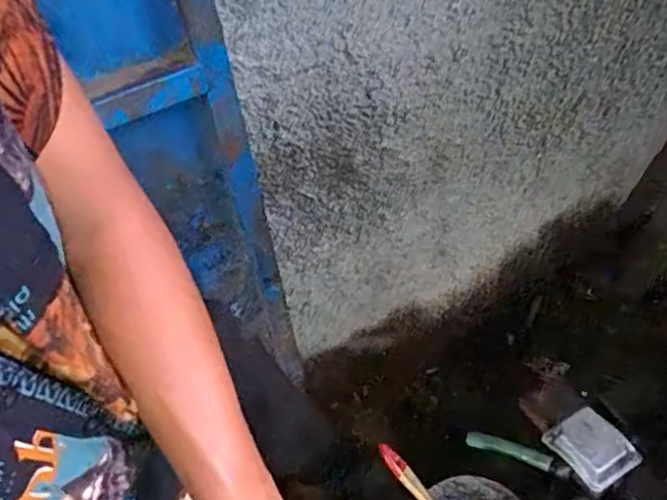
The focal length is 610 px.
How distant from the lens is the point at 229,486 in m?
0.365

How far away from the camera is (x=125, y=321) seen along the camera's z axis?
1.159 ft

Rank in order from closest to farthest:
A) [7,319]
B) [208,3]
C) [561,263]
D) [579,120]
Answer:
[7,319] < [208,3] < [579,120] < [561,263]

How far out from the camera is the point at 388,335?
1.412m

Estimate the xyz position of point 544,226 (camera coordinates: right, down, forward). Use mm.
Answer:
(483, -53, 1403)

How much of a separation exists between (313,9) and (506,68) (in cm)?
38.2

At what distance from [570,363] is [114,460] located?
1.182 metres

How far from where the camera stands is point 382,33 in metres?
0.842

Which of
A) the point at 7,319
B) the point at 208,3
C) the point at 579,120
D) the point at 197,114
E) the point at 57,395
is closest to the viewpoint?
the point at 7,319

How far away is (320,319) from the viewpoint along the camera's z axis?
1.239 m

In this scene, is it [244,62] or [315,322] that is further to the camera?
[315,322]

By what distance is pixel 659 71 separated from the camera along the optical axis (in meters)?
1.214

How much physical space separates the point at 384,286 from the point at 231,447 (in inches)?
37.16

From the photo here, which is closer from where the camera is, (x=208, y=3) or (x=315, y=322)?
(x=208, y=3)

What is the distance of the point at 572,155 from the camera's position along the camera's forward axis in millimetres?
1267

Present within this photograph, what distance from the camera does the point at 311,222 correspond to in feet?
3.361

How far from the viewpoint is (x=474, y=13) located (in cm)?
88.8

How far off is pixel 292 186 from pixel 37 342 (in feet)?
2.265

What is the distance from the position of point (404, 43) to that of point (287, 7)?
19.7cm

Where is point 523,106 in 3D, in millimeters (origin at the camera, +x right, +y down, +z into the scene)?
(335, -252, 1086)

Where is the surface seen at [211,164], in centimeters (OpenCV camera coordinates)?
(-15.8, -11.0, 79.0)

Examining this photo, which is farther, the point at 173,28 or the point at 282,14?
the point at 282,14

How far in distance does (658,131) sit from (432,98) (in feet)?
2.182
